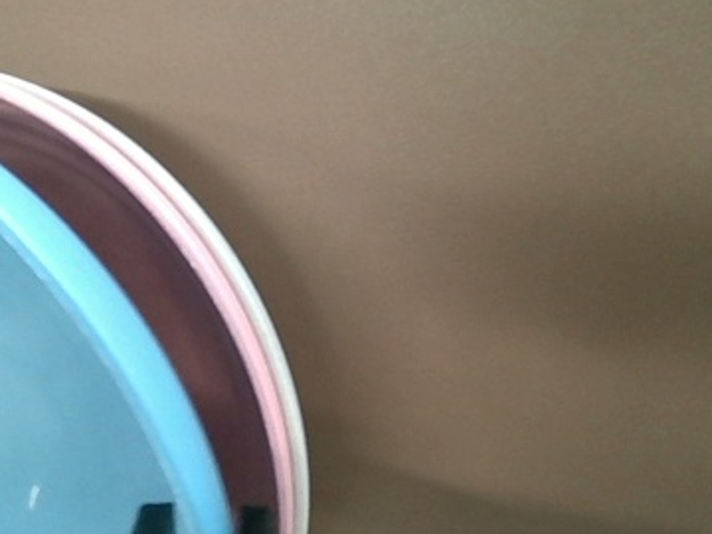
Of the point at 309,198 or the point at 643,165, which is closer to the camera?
the point at 643,165

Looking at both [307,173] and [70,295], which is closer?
[70,295]

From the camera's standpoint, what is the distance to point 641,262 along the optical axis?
0.547 ft

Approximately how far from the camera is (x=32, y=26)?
0.20 m

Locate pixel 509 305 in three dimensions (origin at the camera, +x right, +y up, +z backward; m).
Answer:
(0.034, -0.009, -0.177)

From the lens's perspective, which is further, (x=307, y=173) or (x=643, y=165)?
(x=307, y=173)

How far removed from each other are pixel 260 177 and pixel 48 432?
8.1 centimetres

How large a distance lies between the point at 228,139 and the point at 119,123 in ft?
0.10

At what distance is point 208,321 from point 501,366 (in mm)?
68

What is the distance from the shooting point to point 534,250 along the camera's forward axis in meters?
0.17

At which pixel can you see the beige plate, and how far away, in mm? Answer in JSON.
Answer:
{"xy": [299, 451], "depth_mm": 172}

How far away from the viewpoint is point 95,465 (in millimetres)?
178

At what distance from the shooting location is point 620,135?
16.2 centimetres

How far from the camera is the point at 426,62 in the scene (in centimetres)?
17.0

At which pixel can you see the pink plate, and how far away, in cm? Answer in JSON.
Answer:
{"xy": [214, 303], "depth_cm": 17.0}

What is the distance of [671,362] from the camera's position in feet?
0.56

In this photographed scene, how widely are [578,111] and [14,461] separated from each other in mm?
157

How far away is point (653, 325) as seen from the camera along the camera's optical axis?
0.17 meters

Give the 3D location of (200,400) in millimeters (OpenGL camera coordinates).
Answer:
(-39, -33, -186)
